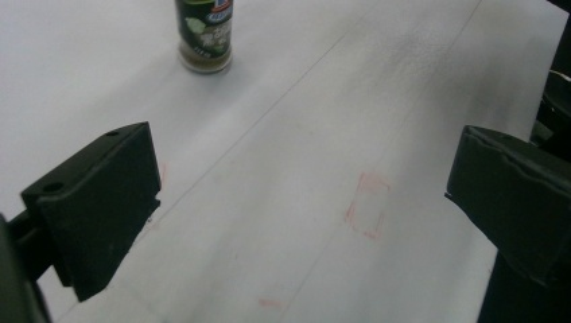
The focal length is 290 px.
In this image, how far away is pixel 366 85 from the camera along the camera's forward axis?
260 mm

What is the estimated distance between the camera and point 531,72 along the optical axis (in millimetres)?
328

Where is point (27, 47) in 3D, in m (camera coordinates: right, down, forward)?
(-0.182, -0.081, 0.205)

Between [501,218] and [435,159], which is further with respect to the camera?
[435,159]

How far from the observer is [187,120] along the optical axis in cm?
20.8

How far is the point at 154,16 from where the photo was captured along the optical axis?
0.242 m

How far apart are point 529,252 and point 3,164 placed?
243 millimetres

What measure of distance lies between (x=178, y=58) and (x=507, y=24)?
0.390m

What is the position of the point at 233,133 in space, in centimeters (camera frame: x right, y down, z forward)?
(-3.8, -2.0, 21.2)

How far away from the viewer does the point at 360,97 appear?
0.828 ft

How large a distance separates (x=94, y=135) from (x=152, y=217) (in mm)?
69

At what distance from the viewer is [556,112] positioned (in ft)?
0.982

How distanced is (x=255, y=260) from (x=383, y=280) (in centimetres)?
8.4

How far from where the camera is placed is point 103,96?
202mm

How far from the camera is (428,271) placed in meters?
0.199

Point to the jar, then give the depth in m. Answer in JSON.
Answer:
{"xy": [204, 35], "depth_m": 0.192}

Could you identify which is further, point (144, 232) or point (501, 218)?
point (144, 232)

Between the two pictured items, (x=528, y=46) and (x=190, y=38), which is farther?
(x=528, y=46)
